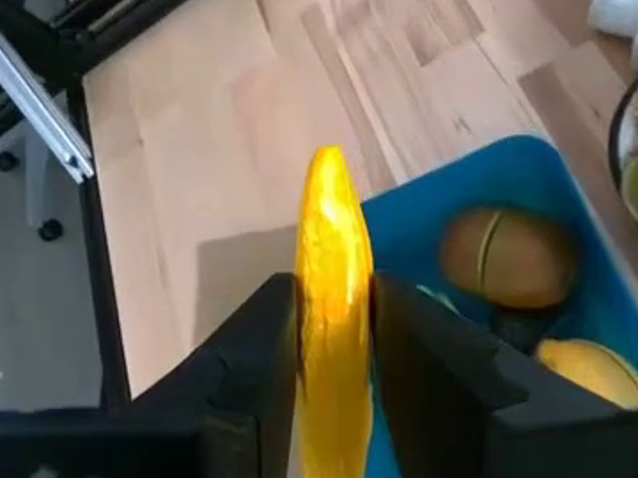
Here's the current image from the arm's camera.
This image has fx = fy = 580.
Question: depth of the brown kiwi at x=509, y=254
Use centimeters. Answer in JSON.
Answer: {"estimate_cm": 25.5}

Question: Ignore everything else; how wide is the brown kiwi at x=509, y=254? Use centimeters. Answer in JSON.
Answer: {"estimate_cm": 6.0}

